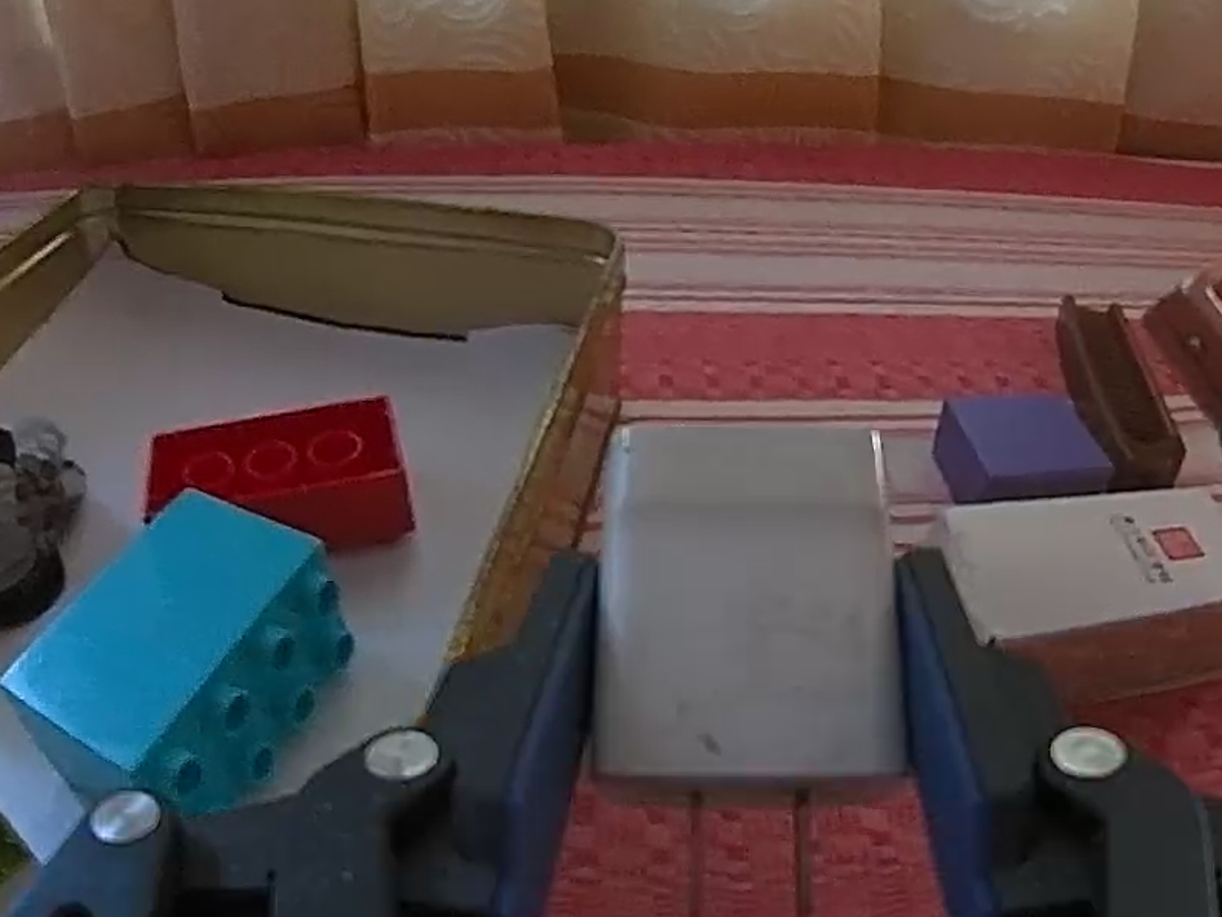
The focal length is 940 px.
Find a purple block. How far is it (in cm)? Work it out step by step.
Location: (1019, 444)
Endpoints: (932, 452), (1095, 439)
Apparent span = sqrt((1095 - 932)**2 + (452 - 439)**2) = 164 px
Actual span ~ 4.6 cm
Distance = focal length * actual span / apparent span = 940 * 4.6 / 164 = 26.4 cm
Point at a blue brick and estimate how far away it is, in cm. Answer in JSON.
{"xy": [179, 680], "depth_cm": 13.3}
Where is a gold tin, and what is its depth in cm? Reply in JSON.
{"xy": [549, 487], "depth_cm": 18.3}
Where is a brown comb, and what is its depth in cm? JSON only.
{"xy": [1114, 387], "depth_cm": 28.3}
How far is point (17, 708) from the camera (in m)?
0.123
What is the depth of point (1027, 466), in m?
0.237
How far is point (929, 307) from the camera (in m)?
0.346
